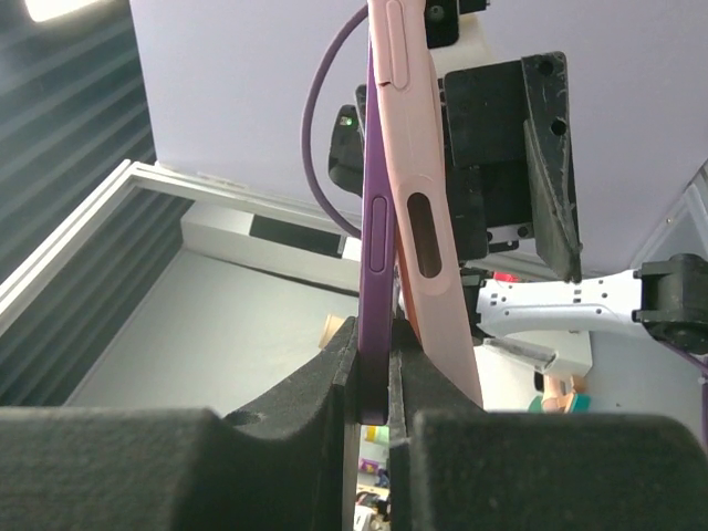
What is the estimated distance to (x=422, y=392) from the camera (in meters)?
0.09

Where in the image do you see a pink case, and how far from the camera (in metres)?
[424,188], 0.111 metres

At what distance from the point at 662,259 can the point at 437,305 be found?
2.486 ft

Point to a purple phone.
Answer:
[376, 254]

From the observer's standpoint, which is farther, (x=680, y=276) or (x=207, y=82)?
(x=207, y=82)

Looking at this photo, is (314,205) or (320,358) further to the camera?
(314,205)

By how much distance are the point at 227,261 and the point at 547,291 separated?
3.54 metres

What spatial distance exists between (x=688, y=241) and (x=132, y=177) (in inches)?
35.90

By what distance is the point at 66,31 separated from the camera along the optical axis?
7.741ft

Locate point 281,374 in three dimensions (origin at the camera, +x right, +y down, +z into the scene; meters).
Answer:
(-0.466, 0.713, 3.199)

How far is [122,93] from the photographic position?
2.80 m

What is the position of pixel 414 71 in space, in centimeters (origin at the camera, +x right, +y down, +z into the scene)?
(1.4, -4.6, 11.3)

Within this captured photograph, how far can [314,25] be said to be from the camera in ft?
2.11

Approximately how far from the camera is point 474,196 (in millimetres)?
254

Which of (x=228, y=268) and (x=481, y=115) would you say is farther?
(x=228, y=268)

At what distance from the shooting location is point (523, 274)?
0.84 m

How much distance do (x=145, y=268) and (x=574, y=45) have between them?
3.40 m

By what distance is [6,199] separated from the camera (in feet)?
7.42

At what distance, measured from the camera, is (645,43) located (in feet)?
1.85
